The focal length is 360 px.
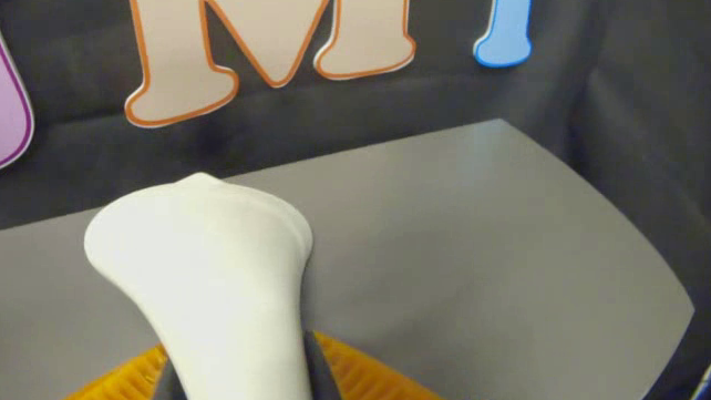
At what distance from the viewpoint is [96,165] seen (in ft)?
1.067

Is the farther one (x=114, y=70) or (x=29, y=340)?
(x=114, y=70)

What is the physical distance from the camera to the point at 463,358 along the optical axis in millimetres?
162

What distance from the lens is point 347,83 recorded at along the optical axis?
416 millimetres

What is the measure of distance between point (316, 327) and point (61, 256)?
0.169 meters

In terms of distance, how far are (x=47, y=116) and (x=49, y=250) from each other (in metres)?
0.190

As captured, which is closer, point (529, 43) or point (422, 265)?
point (422, 265)

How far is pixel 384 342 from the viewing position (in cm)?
16.5

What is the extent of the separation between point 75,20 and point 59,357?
307 mm

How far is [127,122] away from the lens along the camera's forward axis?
1.018 ft

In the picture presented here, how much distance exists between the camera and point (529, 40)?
523mm

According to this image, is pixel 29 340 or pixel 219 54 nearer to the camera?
pixel 29 340

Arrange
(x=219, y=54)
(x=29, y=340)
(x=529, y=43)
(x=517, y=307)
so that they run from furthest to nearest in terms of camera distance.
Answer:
1. (x=529, y=43)
2. (x=219, y=54)
3. (x=517, y=307)
4. (x=29, y=340)

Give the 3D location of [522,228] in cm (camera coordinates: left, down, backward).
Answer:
(-12.4, 2.3, -24.5)

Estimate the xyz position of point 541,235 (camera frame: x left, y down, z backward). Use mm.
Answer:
(-140, 28, -243)

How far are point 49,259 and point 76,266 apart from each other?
0.087 feet

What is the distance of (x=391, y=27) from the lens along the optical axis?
38.7cm

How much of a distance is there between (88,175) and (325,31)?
32.5 centimetres

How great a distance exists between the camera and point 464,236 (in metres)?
0.232

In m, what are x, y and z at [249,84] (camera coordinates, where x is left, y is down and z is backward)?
(0.105, -0.140, -0.350)

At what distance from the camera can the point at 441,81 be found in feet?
1.620

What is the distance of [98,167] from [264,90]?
214mm

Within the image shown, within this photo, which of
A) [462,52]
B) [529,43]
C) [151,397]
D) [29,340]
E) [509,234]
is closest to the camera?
[151,397]
